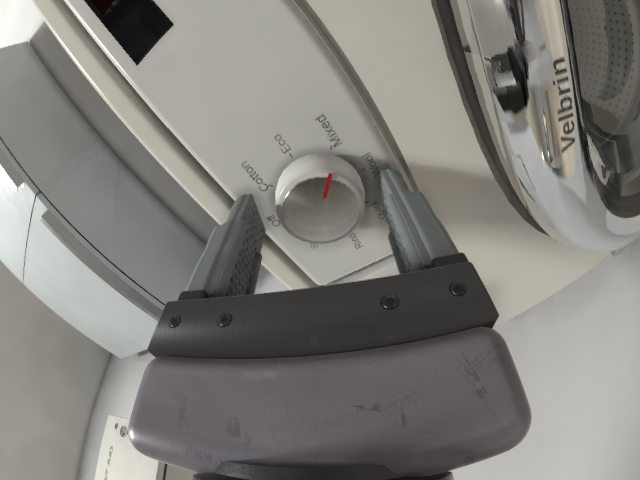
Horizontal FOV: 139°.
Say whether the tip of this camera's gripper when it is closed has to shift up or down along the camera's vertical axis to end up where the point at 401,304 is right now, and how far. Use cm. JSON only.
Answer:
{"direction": "down", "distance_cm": 3.8}

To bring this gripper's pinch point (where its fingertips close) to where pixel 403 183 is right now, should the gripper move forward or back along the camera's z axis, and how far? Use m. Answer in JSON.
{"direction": "back", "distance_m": 0.029}

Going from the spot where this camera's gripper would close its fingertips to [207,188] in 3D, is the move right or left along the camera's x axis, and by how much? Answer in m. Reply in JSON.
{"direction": "left", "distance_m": 0.071}

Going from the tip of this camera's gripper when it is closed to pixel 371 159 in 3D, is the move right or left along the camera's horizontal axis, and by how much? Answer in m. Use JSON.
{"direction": "right", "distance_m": 0.030}

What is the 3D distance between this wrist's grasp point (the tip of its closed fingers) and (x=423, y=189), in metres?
0.07

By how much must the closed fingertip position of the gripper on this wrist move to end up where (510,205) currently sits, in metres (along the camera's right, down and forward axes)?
(0.149, -0.005, 0.016)

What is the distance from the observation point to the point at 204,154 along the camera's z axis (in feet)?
0.45

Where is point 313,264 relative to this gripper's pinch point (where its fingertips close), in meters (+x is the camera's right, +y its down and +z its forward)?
(-0.004, 0.040, 0.043)

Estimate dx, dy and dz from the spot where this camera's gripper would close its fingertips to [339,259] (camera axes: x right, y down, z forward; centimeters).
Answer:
(1.5, 3.6, 4.1)

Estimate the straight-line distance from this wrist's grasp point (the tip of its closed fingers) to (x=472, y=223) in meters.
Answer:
0.12

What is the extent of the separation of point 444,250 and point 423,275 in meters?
0.02

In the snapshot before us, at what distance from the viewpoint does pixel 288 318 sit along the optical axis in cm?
6.3

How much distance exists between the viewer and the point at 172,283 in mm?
726

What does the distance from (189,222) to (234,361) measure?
93.7 cm

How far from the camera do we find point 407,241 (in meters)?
0.09

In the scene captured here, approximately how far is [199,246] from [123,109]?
861 millimetres

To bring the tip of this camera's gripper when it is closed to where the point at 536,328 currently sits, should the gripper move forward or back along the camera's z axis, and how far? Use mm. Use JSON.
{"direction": "forward", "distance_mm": 145}

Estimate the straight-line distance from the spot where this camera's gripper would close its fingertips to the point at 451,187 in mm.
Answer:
90

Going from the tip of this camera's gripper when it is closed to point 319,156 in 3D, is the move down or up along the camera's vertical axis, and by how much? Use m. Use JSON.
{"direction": "up", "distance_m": 0.022}

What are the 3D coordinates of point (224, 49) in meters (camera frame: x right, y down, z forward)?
(-0.047, -0.094, 0.101)
